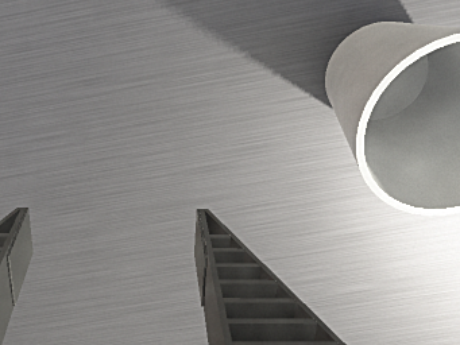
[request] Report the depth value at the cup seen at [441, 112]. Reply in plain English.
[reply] The cup seen at [441, 112] is at a depth of 272 mm.
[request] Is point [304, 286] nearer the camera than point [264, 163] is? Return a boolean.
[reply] false
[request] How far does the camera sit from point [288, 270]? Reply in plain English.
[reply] Point [288, 270] is at a depth of 336 mm.
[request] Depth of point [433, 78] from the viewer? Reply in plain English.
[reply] Looking through the camera, point [433, 78] is about 279 mm away.
